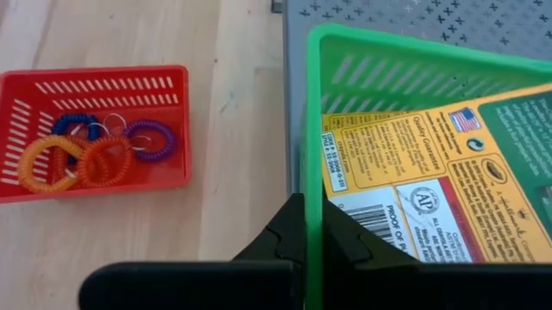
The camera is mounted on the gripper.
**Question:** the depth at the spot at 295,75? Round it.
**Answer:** approx. 18 cm

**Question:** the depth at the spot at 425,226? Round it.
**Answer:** approx. 12 cm

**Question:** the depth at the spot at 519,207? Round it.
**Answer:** approx. 12 cm

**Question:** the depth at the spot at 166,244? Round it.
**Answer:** approx. 26 cm

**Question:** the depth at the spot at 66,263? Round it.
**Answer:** approx. 25 cm

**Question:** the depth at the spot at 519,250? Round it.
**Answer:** approx. 12 cm

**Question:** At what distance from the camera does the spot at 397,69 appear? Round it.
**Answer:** approx. 13 cm

